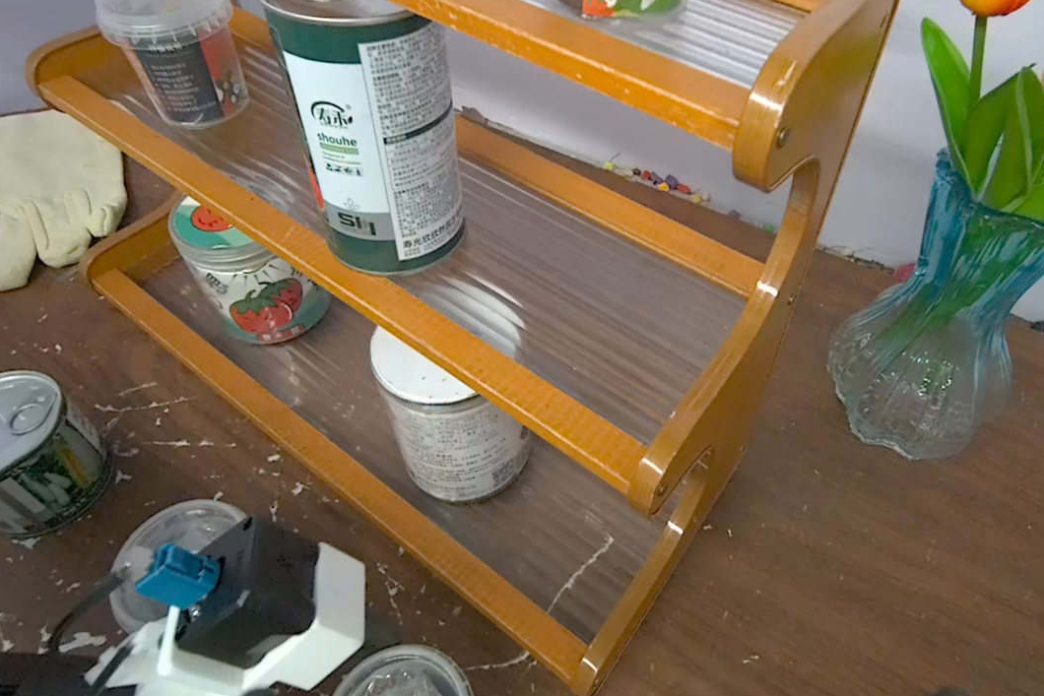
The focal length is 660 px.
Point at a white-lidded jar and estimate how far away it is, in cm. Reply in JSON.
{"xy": [162, 9], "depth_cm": 37.5}
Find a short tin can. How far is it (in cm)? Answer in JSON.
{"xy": [4, 443], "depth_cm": 38.4}
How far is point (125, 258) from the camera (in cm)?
53.0
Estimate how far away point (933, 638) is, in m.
0.395
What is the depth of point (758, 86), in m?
0.183
